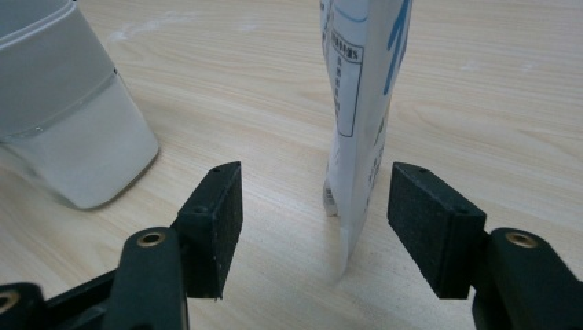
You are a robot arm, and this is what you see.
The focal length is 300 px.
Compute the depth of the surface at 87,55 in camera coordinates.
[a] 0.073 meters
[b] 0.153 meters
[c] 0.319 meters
b
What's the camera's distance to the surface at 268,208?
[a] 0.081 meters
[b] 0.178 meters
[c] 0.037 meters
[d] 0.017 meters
b
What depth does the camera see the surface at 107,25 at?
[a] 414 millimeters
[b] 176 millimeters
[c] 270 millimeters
a
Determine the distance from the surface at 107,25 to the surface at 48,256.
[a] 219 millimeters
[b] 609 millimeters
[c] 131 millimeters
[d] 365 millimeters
d
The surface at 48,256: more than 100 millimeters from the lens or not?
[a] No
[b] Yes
b
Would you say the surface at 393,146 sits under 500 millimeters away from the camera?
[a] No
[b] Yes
b
